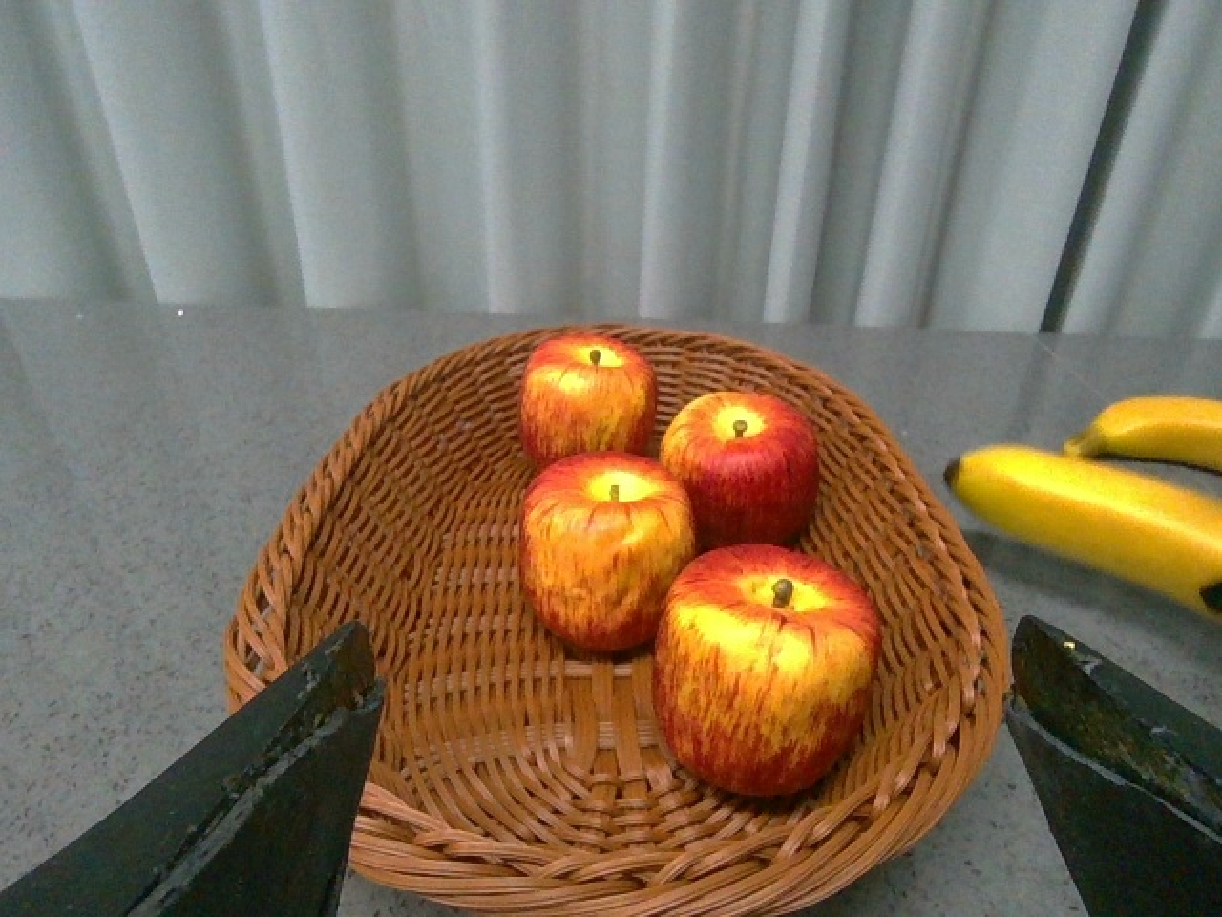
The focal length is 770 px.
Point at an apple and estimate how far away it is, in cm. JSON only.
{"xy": [770, 635], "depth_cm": 20.3}
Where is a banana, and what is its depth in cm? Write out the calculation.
Location: (1127, 524)
Opposite edges: (1077, 560), (1115, 467)
Size in the image = sqrt((1115 - 1077)**2 + (560 - 467)**2) = 100 px
Real size ~ 4.5 cm
Depth = focal length * real size / size in the image = 770 * 4.5 / 100 = 34.6 cm
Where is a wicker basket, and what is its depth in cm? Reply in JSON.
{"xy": [524, 791], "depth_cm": 23.6}
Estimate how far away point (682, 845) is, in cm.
22.0
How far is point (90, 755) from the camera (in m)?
0.261
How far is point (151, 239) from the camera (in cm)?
64.2
